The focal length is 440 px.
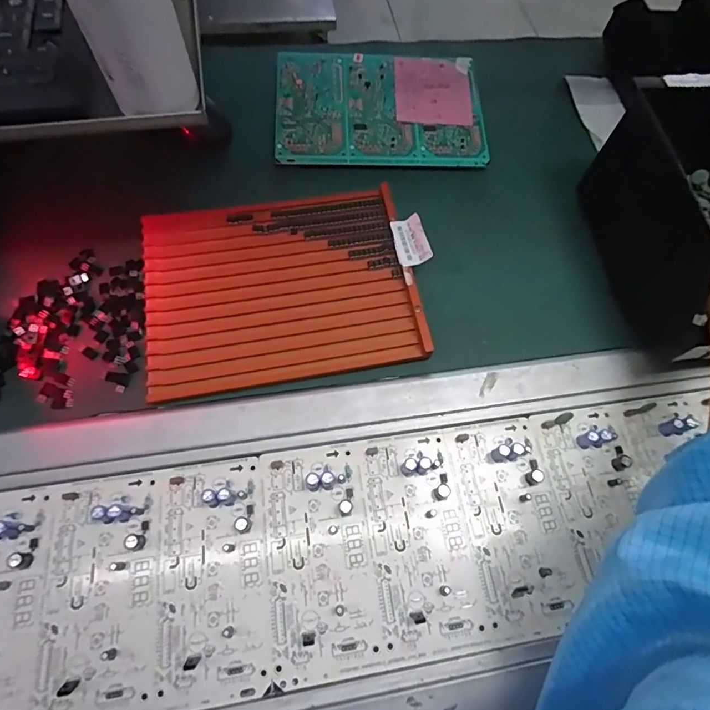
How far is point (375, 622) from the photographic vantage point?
31.5 centimetres

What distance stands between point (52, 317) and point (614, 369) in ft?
1.608

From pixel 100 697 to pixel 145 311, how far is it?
27.4cm

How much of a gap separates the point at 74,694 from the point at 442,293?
40.8 cm

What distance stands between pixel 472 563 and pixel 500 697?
0.262 ft

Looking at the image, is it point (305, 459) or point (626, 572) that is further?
point (305, 459)

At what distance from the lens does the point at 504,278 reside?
431 mm

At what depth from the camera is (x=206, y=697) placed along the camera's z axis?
292 mm

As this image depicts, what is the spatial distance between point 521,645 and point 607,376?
0.744 ft

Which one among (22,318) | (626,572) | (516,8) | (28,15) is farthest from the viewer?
(516,8)

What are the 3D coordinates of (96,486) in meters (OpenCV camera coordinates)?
(-0.196, 0.099, 0.341)

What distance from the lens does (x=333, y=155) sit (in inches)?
17.93

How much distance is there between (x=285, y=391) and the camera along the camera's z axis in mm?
376

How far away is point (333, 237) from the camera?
420mm

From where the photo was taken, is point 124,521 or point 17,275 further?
point 17,275

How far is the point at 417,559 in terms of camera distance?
332 millimetres

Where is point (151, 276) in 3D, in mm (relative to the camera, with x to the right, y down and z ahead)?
(-182, -71, 401)

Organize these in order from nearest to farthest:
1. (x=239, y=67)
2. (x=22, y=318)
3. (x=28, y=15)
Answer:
1. (x=28, y=15)
2. (x=22, y=318)
3. (x=239, y=67)

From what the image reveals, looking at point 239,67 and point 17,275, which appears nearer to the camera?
point 17,275

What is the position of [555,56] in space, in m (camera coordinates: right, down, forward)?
(0.247, -0.368, 0.538)

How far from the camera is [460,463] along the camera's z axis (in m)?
0.362

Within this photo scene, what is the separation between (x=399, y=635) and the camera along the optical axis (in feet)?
1.025

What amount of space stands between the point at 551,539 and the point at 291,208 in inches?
14.32
